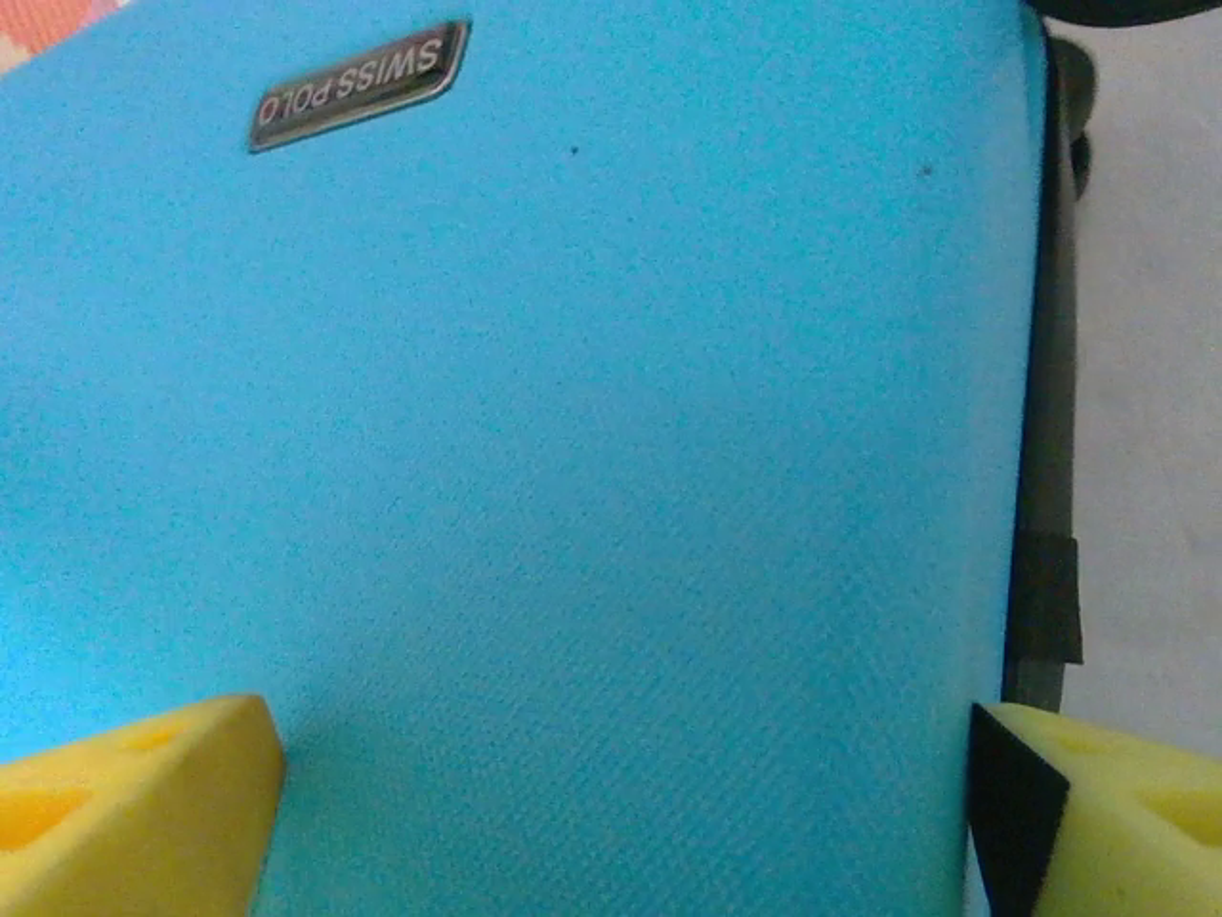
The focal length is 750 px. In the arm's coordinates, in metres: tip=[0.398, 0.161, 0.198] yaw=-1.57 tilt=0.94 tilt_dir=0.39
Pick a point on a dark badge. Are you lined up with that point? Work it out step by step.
Dark badge: pixel (359, 86)
Spot straight below the gripper: (614, 744)
Offset right in the image ≈ -0.053 m
Offset up in the image ≈ 0.129 m
Image right, in the arm's axes = (cos(yaw), sin(yaw)) = (cos(-1.57), sin(-1.57)) = (0.001, -1.000)
Image up, in the arm's axes = (-sin(yaw), cos(yaw)) = (1.000, 0.001)
Move = offset right × image right + offset up × image up = -0.053 × (0.001, -1.000) + 0.129 × (1.000, 0.001) = (0.129, 0.053) m
Target = tip + move = (0.398, 0.161) + (0.129, 0.053) = (0.527, 0.214) m
Distance to move = √(0.129² + 0.053²) = 0.139 m
Lined up (within 0.02 m)? 0.139 ≥ 0.02, so no
